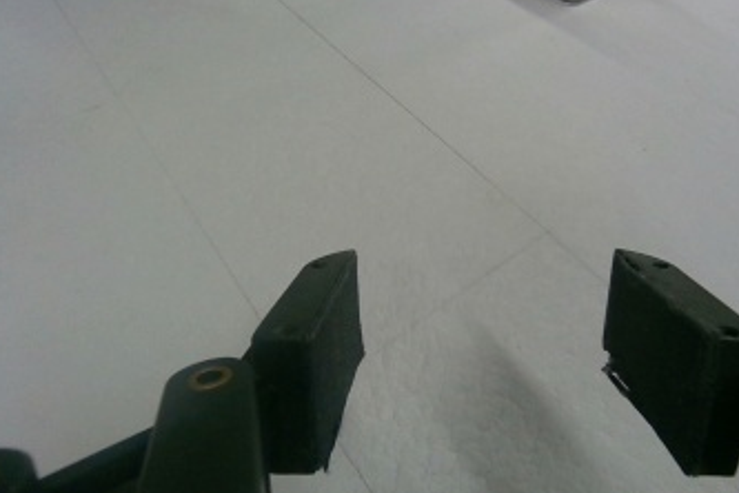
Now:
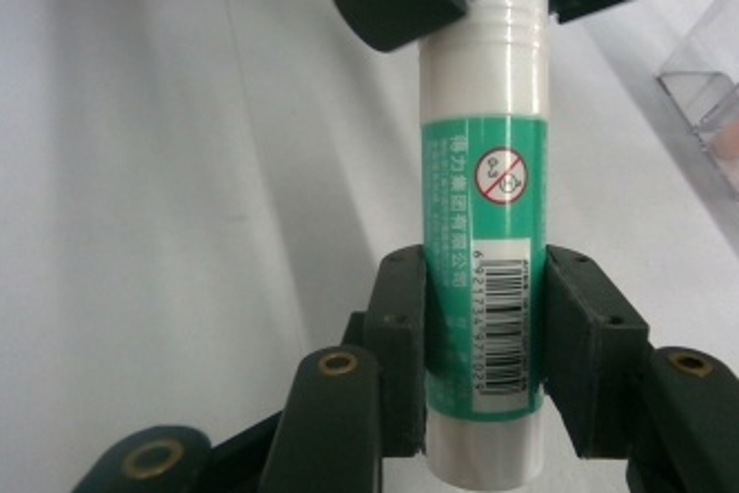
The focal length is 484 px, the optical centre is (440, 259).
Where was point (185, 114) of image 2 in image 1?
[35, 65]
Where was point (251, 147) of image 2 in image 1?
[93, 68]
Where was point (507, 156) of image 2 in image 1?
out of view
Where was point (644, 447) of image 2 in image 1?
on the gripper
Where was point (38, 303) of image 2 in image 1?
out of view
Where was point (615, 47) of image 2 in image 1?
out of view
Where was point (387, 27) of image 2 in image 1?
out of view
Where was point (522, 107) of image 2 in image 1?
out of view
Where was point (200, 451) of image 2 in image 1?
on the gripper
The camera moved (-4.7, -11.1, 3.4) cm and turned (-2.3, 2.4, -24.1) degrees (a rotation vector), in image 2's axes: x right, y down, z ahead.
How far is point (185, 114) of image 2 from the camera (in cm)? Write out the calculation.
In image 1: (35, 65)
Lens distortion: small
Corrected for the turn = (35, 65) rotated by (2.3, -2.4, 24.1) degrees = (117, -127)
Shift in y = -127 - 114 = -241 px
Pixels from centre = -127 - 259 = -386 px
Depth = (focal length * move down - pixels from centre * move ahead) / shift = (484 * (-11.1) - (-386) * 3.4) / (-241) = (-5372.4 - (-1312.4)) / (-241) = -4060 / (-241) = 16.8 cm
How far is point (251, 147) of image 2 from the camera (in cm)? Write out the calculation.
In image 1: (93, 68)
Lens distortion: small
Corrected for the turn = (93, 68) rotated by (2.3, -2.4, 24.1) degrees = (173, -97)
Shift in y = -97 - 147 = -244 px
Pixels from centre = -97 - 259 = -356 px
Depth = (focal length * move down - pixels from centre * move ahead) / shift = (484 * (-11.1) - (-356) * 3.4) / (-244) = (-5372.4 - (-1210.4)) / (-244) = -4162 / (-244) = 17.1 cm
